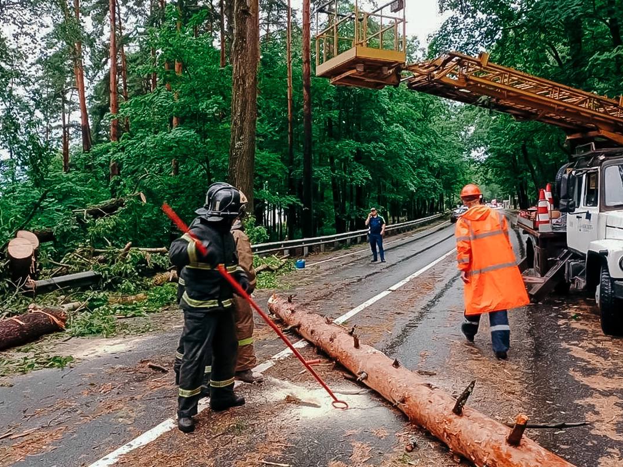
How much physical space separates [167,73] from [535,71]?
12.8 metres

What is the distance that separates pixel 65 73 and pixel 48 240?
13433mm

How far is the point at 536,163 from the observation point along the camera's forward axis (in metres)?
34.6

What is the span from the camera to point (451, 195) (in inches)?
2938

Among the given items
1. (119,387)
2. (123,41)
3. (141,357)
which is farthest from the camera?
(123,41)

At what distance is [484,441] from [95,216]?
1216 cm

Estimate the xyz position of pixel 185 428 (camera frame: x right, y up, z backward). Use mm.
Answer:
(-1044, -1614, -4201)

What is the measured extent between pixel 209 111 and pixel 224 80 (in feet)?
5.72

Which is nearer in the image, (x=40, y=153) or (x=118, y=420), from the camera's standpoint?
(x=118, y=420)

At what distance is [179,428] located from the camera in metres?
4.23

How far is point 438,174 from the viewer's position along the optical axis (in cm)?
5388

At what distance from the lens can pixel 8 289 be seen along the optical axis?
31.9 feet

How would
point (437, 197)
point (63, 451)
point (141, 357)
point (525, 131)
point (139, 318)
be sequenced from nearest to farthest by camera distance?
point (63, 451) → point (141, 357) → point (139, 318) → point (525, 131) → point (437, 197)

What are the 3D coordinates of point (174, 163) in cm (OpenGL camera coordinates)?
(-504, 257, -1871)

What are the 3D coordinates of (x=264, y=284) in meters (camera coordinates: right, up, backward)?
(-1.15, -1.24, -12.32)

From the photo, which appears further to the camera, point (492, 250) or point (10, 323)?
point (10, 323)

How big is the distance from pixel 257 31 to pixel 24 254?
833 centimetres

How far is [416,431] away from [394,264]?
12260mm

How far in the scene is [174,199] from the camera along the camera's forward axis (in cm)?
1861

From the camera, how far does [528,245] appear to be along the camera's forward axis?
12.2 meters

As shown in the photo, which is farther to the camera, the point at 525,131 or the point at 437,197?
the point at 437,197

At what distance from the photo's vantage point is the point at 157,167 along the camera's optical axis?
17634 millimetres

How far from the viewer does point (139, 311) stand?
9592mm
